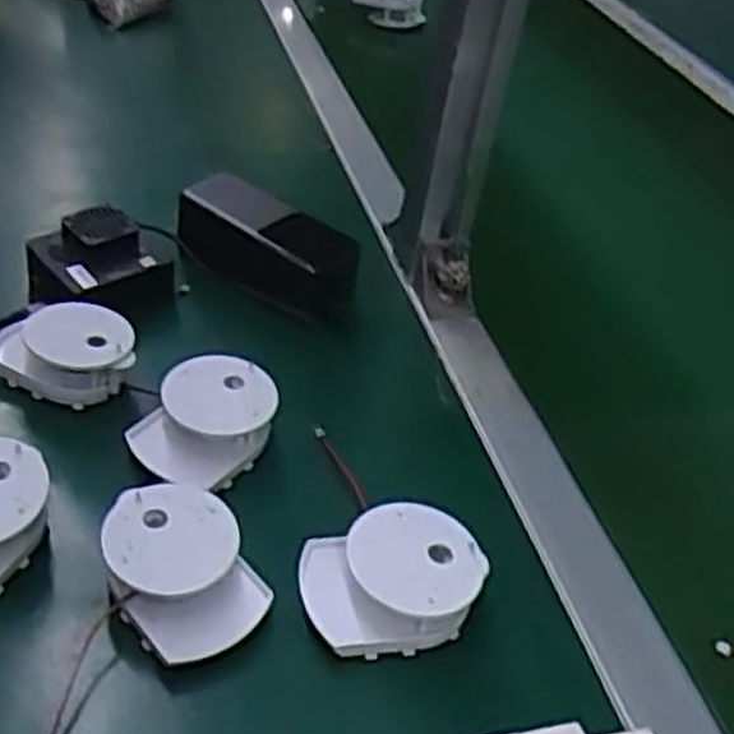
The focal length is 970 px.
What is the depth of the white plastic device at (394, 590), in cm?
46.2
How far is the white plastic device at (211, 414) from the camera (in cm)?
54.1
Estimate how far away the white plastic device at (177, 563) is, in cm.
45.7
